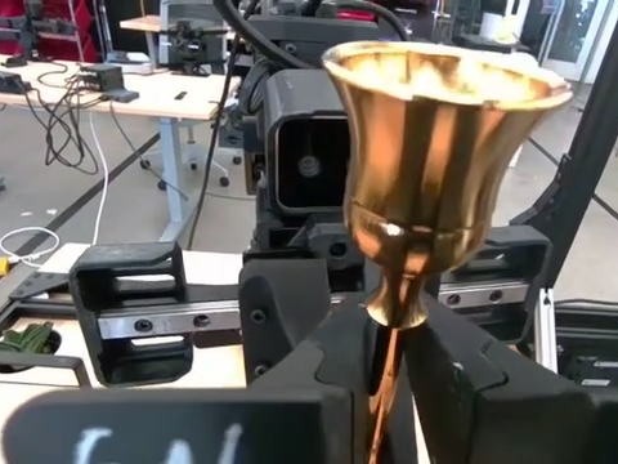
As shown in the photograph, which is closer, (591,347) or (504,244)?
(504,244)

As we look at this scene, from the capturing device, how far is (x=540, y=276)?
6.69 inches

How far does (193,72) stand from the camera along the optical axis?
7.664 feet

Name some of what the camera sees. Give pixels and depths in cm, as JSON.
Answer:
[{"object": "flared gold cup", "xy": [431, 142], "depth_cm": 5.7}]

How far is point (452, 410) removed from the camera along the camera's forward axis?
6.7 centimetres

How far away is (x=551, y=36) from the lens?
3867 mm

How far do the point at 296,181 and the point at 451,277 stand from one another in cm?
7.6

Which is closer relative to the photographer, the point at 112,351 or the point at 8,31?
the point at 112,351

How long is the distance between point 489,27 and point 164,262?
3.976 metres

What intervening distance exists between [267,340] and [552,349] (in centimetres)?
53.9

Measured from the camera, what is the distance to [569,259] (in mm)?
2352

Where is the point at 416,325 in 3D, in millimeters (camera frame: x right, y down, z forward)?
(22, 19, 83)

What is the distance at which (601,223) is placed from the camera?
2764 mm

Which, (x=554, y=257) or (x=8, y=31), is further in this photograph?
(x=8, y=31)

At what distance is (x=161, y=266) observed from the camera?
0.511 ft

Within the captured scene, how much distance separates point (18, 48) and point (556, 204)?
8.575 ft

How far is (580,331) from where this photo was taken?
1.966 feet

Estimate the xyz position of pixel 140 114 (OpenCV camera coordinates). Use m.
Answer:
(-0.677, -0.479, 1.769)
